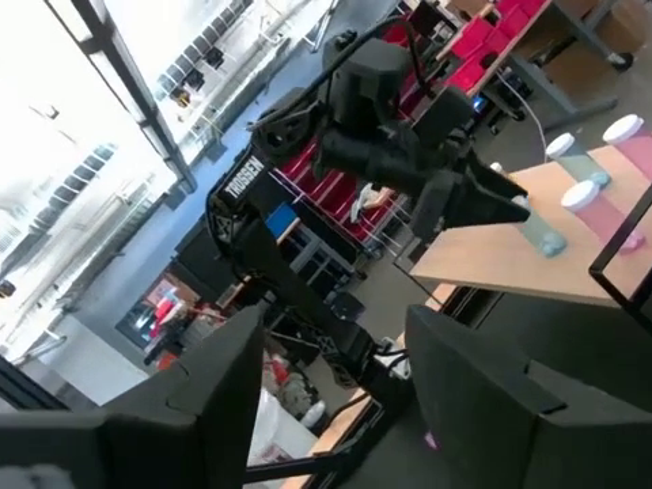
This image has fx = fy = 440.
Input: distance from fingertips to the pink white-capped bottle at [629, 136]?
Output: About 36.4 cm.
